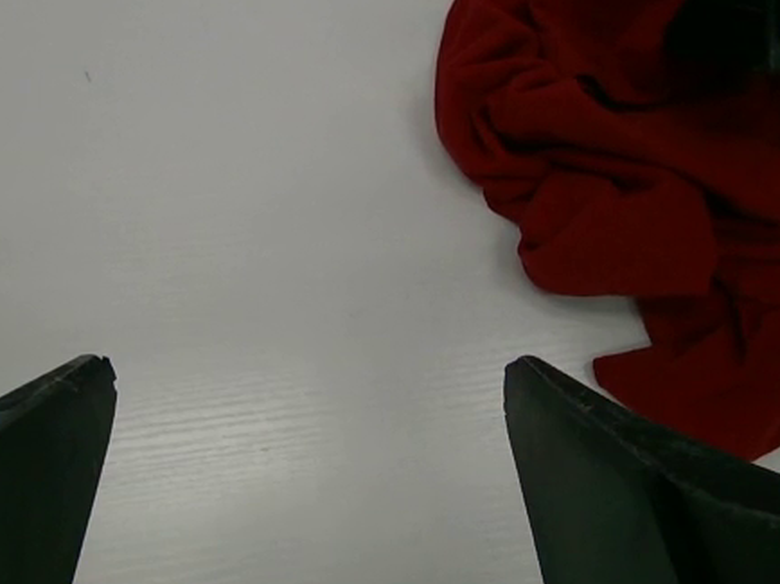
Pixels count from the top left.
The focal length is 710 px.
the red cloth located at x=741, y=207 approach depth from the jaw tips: 16.2cm
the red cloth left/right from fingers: right by 20.2cm
